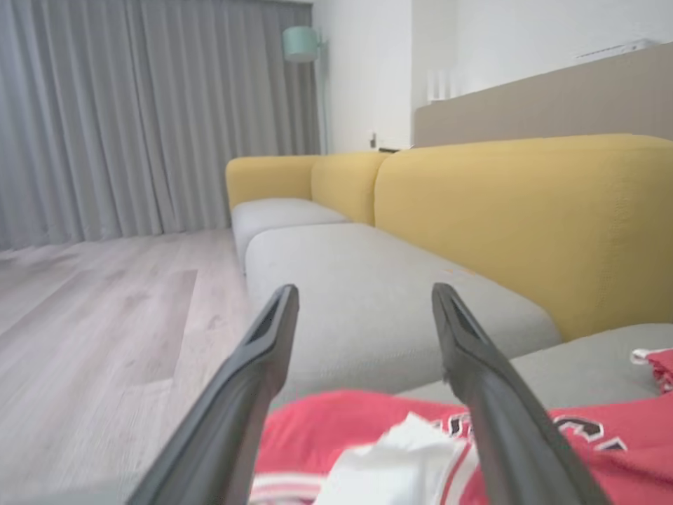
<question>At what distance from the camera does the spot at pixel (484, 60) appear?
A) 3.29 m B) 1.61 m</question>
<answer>B)</answer>
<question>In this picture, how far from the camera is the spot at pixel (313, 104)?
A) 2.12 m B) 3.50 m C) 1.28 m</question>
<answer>B)</answer>
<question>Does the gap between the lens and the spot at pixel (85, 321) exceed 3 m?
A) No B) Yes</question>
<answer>A)</answer>
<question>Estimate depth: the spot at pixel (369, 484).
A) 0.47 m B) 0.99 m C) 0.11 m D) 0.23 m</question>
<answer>D)</answer>
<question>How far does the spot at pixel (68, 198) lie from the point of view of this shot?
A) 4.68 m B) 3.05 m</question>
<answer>B)</answer>
